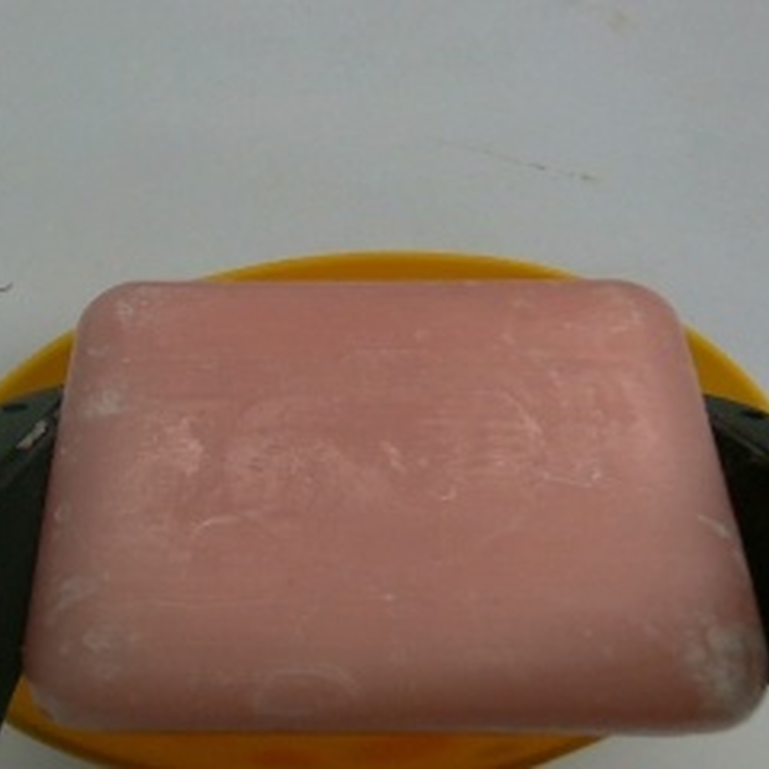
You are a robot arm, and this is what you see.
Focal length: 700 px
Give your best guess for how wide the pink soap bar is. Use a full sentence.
The pink soap bar is approximately 0.049 m in width.

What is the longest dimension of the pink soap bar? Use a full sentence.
In the real world, the longest dimension of the pink soap bar is about 0.072 m.

